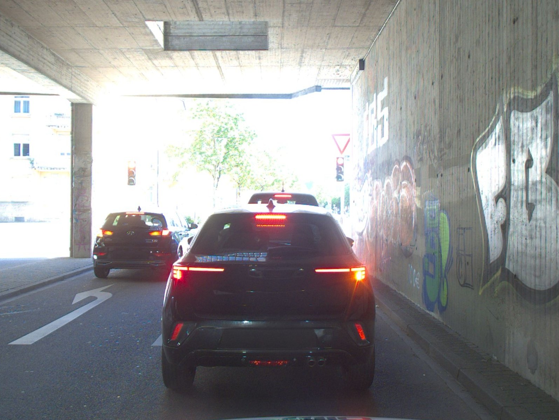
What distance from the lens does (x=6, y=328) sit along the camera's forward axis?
7.19 metres

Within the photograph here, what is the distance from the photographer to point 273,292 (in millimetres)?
4306

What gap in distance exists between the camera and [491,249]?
5.68 meters

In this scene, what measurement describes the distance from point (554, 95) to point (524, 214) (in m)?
1.06

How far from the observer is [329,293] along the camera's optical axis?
4369 mm

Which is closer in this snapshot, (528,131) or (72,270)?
(528,131)

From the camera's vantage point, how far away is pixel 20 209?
47516 millimetres

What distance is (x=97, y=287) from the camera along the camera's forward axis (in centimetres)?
1097

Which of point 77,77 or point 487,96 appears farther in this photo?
point 77,77

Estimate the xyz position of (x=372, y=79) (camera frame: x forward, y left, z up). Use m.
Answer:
(12.55, -2.09, 2.79)

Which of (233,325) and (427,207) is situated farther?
(427,207)

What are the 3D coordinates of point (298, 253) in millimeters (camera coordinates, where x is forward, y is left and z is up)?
(4424, -147, -323)

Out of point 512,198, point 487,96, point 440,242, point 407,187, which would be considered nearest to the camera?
point 512,198

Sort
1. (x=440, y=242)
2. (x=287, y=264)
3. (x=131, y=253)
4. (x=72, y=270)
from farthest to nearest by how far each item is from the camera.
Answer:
1. (x=72, y=270)
2. (x=131, y=253)
3. (x=440, y=242)
4. (x=287, y=264)

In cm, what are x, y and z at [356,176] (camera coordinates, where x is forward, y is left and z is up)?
(1496, -206, 84)

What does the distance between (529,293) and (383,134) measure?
6882 mm

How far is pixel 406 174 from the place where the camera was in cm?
935

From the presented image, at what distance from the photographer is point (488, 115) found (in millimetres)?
5808

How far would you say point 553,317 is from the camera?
442 cm

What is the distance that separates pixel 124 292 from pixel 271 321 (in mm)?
6472

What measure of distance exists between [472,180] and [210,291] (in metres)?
3.45

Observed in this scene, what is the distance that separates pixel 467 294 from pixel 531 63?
2.62m

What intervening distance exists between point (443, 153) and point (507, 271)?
7.71 feet
